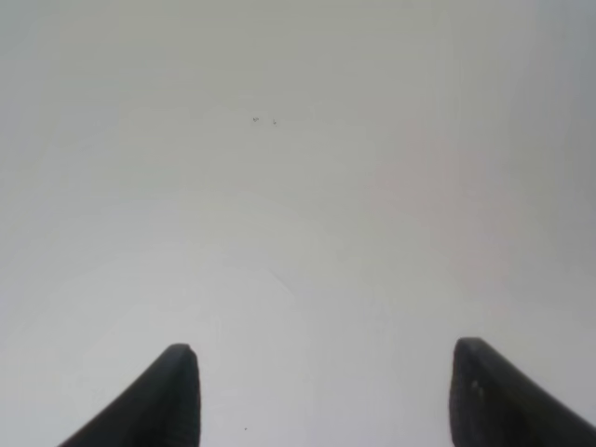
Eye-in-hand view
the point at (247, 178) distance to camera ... 0.27 m.
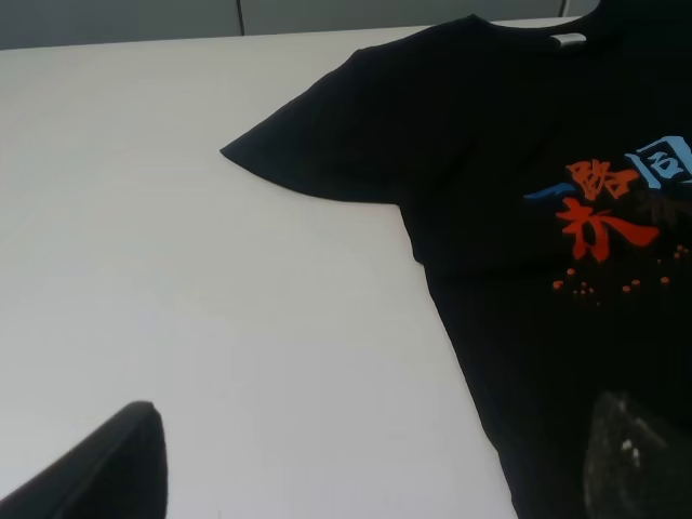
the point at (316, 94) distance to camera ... 0.61 m.
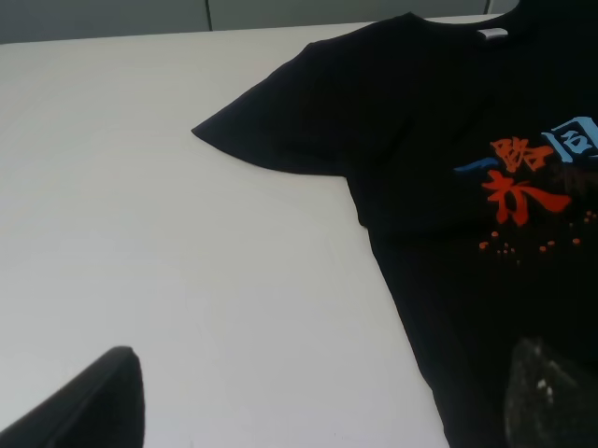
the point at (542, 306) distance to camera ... 0.43 m.
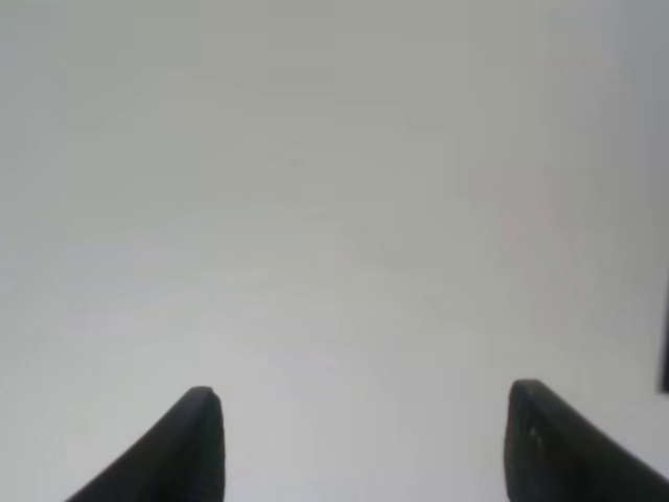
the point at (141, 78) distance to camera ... 0.30 m.
